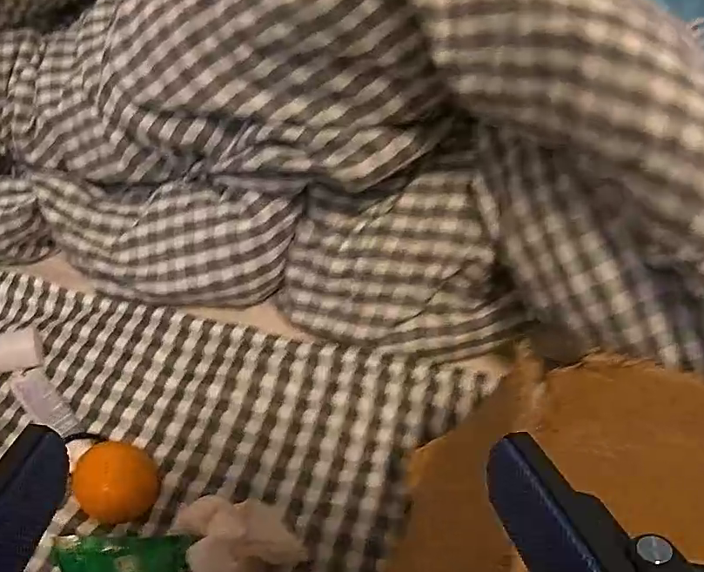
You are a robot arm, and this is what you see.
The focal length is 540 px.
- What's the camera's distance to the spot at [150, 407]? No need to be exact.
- Roughly 38 centimeters.
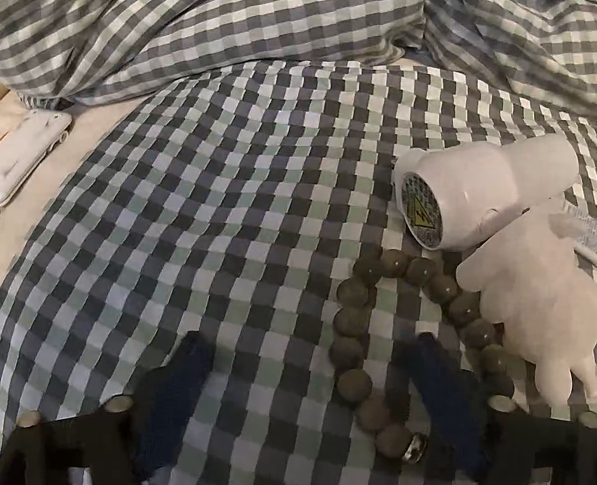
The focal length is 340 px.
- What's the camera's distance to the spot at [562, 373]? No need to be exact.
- Roughly 8 centimeters.
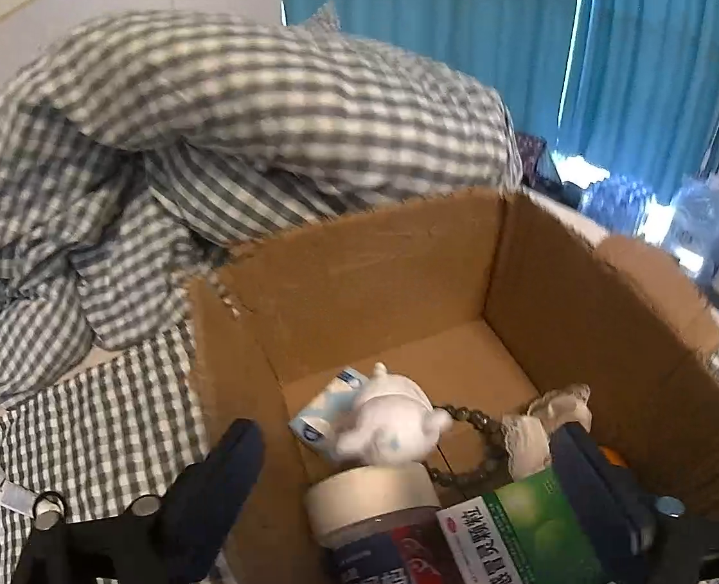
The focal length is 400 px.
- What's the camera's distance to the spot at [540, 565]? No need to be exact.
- Roughly 15 centimeters.
